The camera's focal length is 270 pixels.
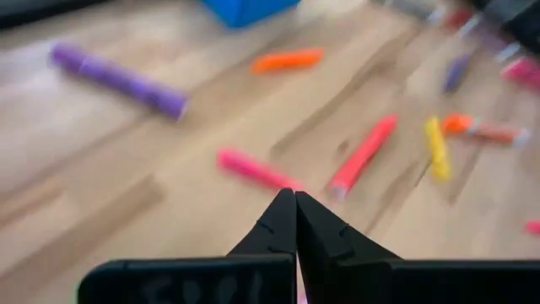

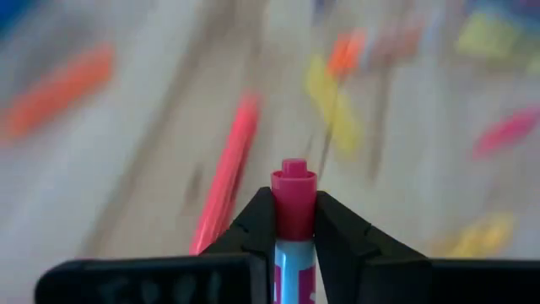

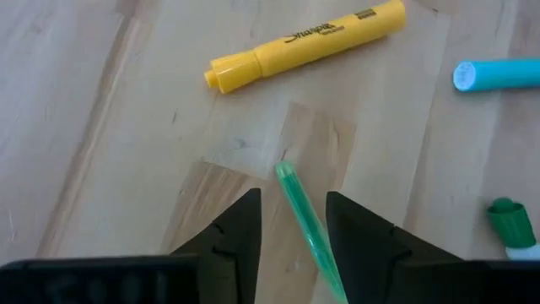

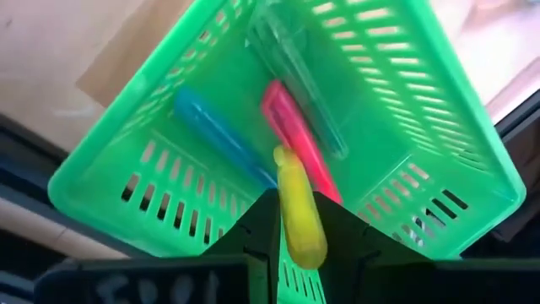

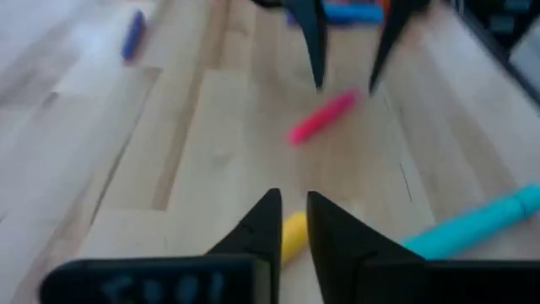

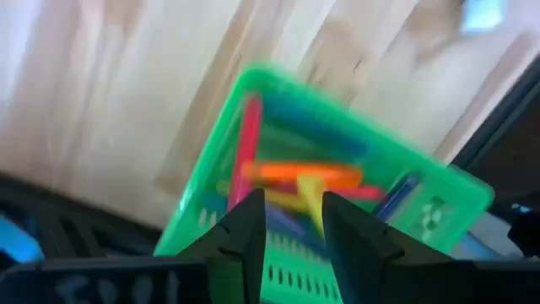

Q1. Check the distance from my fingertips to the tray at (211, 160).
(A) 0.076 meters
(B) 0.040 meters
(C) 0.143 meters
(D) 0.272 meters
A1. B

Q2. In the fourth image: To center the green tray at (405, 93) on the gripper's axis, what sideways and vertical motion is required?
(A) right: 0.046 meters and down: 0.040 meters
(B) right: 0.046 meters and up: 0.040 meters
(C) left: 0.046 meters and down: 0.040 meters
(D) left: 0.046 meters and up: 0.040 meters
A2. B

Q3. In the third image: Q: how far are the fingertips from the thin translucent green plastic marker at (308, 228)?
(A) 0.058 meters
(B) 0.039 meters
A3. B

